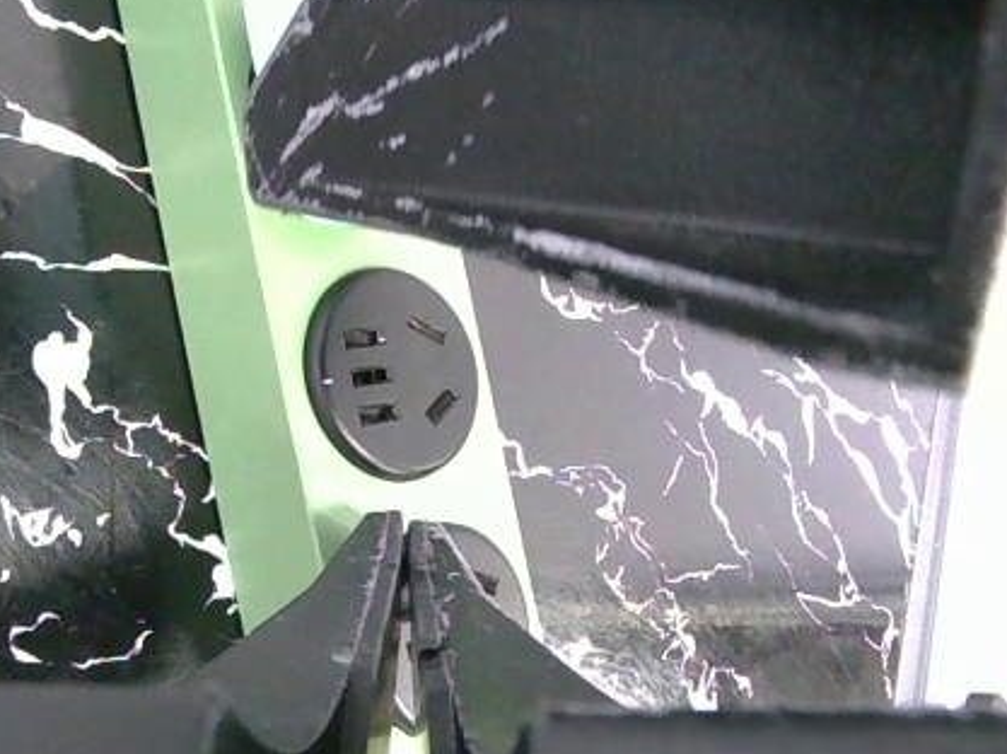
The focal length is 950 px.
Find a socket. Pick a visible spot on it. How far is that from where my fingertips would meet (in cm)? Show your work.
Where the fingertips would meet: pixel (397, 540), depth ≈ 14.9 cm
Socket: pixel (392, 373), depth ≈ 15.9 cm
Ahead = object depth - fingertip depth = 15.9 - 14.9 = 1.0 cm
Right of the fingertips ≈ -0.1 cm
Down from the fingertips ≈ -2.7 cm
Distance = √(ahead² + right² + down²) = √(1.0² + (-0.1)² + (-2.7)²) = 2.9 cm
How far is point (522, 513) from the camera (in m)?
0.219
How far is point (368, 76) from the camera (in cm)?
9.1
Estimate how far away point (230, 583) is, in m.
0.168
